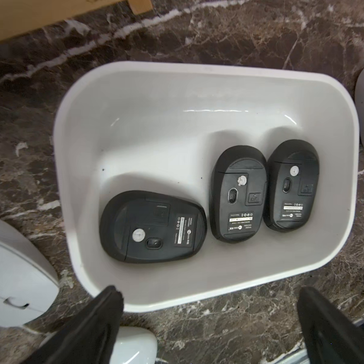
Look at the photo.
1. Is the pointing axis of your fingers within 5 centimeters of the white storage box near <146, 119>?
no
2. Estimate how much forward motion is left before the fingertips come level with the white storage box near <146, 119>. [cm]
The white storage box near <146, 119> is 13.4 centimeters ahead.
